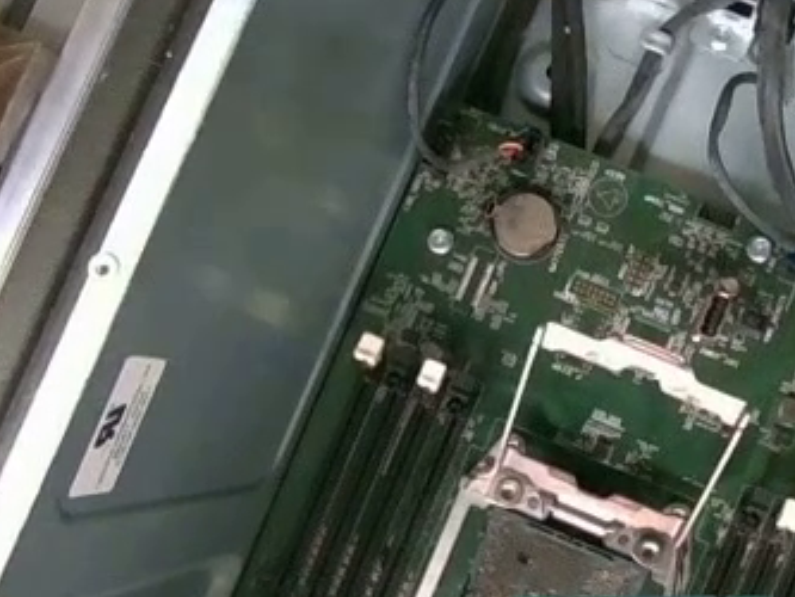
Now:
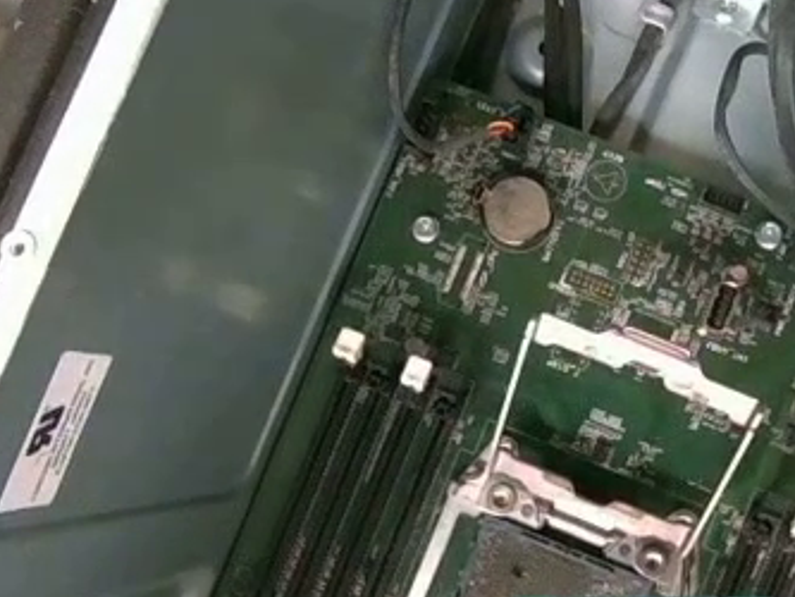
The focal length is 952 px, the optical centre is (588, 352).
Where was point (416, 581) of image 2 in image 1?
[429, 568]
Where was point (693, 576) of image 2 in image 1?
[686, 565]
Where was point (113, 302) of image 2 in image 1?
[170, 312]
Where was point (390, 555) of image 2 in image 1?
[405, 543]
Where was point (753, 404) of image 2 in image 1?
[742, 406]
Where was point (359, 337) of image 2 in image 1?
[378, 341]
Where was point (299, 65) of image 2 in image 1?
[331, 96]
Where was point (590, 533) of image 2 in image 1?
[591, 524]
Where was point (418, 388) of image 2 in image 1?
[433, 388]
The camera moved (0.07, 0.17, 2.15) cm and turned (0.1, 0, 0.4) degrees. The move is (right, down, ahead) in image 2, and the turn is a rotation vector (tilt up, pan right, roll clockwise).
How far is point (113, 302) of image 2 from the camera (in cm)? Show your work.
Same point in image 1: (170, 312)
Lens distortion: small
With the camera's turn undone = (170, 312) rotated by (-0.1, 0, -0.4) degrees = (170, 317)
Shift in x = 170 − 113 = 57 px
Pixels from centre = 170 − 588 = -418 px
Depth = (focal length × move right − pixels from centre × move ahead) ÷ shift = (952 × 0.07 − (-418) × 2.15) ÷ 57 = (66.64 − (-898.7)) ÷ 57 = 965.34 ÷ 57 = 16.9 cm
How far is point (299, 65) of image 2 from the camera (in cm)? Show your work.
Same point in image 1: (331, 96)
Lens distortion: small
With the camera's turn undone = (331, 96) rotated by (-0.1, 0, -0.4) degrees = (329, 100)
Shift in y = 100 − 65 = 35 px
Pixels from centre = 100 − 352 = -252 px
Depth = (focal length × move down − pixels from centre × move ahead) ÷ shift = (952 × 0.17 − (-252) × 2.15) ÷ 35 = (161.84 − (-541.8)) ÷ 35 = 703.64 ÷ 35 = 20.1 cm
